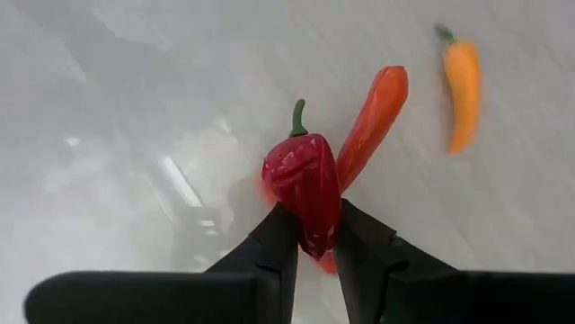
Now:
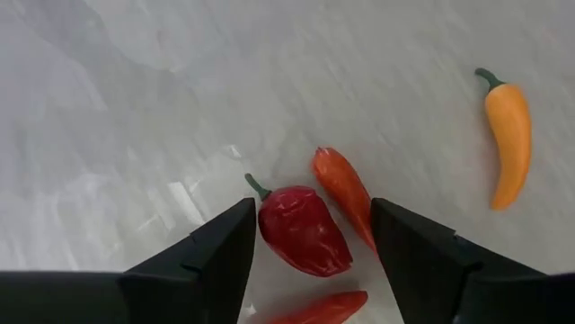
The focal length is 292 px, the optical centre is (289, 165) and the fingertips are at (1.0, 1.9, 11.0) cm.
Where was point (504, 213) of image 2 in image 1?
[458, 156]
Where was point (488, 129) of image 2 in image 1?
[445, 82]
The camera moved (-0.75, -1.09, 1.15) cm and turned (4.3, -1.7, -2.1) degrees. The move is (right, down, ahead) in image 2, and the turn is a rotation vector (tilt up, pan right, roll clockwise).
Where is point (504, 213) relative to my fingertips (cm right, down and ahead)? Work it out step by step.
Same point in image 1: (458, 156)
Lens distortion: small
With the camera's turn undone = (458, 156) rotated by (-4.3, 1.7, 2.1) degrees = (470, 184)
Parallax in x = 470 − 504 = -34 px
Pixels from centre = 470 − 289 = 181 px
Depth = (focal length × move right − pixels from centre × move ahead) ÷ parallax = (292 × (-0.75) − 181 × 1.15) ÷ (-34) = (-219 − 208.15) ÷ (-34) = -427.15 ÷ (-34) = 12.6 cm
Right of the camera = (x − centre x) × depth ÷ focal length = (504 − 289) × 12.6 ÷ 292 = 9.3 cm
Down from the camera = (y − centre y) × depth ÷ focal length = (213 − 165) × 12.6 ÷ 292 = 2.1 cm
Offset = (right, down, depth) − fingertips = (9.3, 2.1, 12.6) − (1.0, 1.9, 11.0) = (8.3, 0.2, 1.6) cm
Between the fingers? no
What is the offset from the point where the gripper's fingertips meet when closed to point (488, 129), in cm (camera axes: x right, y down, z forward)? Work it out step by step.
Same point in image 1: (445, 82)
Lens distortion: small
With the camera's turn undone = (445, 82) rotated by (-4.3, 1.7, 2.1) degrees = (456, 110)
Parallax in x = 456 − 488 = -32 px
Pixels from centre = 456 − 289 = 167 px
Depth = (focal length × move right − pixels from centre × move ahead) ÷ parallax = (292 × (-0.75) − 167 × 1.15) ÷ (-32) = (-219 − 192.05) ÷ (-32) = -411.05 ÷ (-32) = 12.8 cm
Right of the camera = (x − centre x) × depth ÷ focal length = (488 − 289) × 12.8 ÷ 292 = 8.7 cm
Down from the camera = (y − centre y) × depth ÷ focal length = (129 − 165) × 12.8 ÷ 292 = -1.6 cm
Offset = (right, down, depth) − fingertips = (8.7, -1.6, 12.8) − (1.0, 1.9, 11.0) = (7.7, -3.5, 1.8) cm
Between the fingers? no
